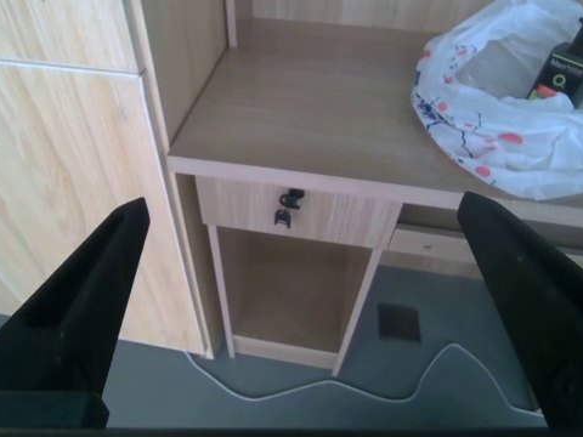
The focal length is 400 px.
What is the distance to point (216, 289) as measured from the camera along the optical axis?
887 millimetres

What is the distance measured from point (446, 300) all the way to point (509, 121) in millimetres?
803

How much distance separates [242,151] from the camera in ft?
1.78

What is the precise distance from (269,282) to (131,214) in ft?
3.13

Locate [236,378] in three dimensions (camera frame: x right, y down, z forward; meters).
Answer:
(-0.143, 0.413, 1.010)

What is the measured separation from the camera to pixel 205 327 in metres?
0.89

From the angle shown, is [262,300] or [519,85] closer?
[519,85]

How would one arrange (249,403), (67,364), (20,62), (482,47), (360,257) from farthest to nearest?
1. (249,403)
2. (360,257)
3. (482,47)
4. (20,62)
5. (67,364)

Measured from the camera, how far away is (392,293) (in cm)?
119.6

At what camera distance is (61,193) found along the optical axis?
607 mm

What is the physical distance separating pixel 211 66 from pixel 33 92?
285 millimetres

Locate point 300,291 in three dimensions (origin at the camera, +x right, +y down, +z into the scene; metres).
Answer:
(0.022, 0.196, 1.050)

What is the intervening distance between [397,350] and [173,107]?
34.46 inches

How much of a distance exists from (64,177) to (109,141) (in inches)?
4.85

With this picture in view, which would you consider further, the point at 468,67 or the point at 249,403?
the point at 249,403

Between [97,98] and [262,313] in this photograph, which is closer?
[97,98]

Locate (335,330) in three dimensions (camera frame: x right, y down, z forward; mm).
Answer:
(108, 280, 989)

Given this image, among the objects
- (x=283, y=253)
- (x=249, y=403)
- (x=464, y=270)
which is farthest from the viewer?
(x=464, y=270)

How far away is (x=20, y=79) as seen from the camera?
0.47 metres

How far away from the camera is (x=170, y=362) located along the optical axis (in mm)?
1017

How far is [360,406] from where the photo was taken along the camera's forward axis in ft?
3.27

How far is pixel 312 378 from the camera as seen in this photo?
3.372ft

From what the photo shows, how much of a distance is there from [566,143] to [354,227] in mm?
277
